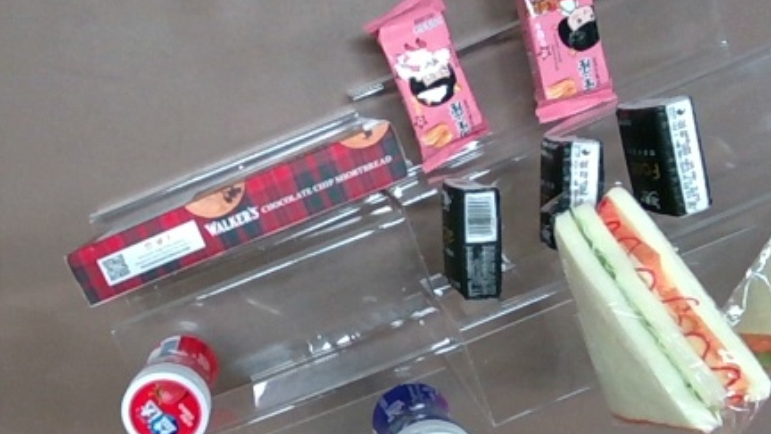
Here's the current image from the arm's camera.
Which vertical rule-of-thirds line is the sandwich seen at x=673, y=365 farther from: right or left?
[A] right [B] left
[B]
If the sandwich were pushed sideways toward the image's middle, would it go right or left?
[A] left [B] right
[A]
